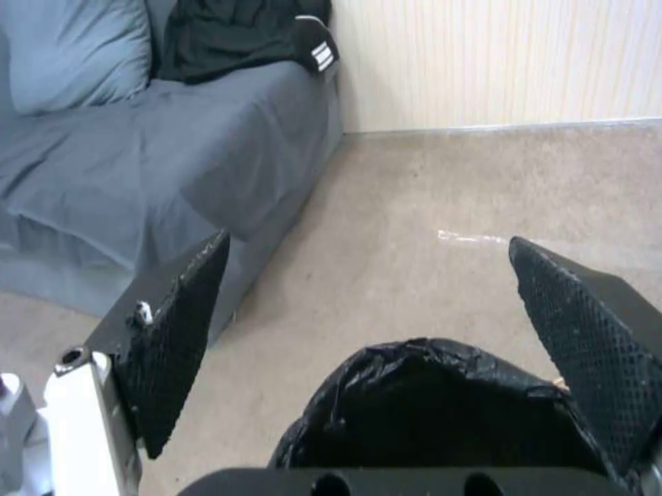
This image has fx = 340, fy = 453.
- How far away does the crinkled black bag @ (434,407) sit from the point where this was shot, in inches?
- about 10.5 inches
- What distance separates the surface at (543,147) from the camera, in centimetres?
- about 88.1 centimetres
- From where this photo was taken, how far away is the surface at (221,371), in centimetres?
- about 66.5 centimetres
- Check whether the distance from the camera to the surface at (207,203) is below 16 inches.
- no
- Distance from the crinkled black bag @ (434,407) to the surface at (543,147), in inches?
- about 32.7 inches
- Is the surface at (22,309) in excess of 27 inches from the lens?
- yes
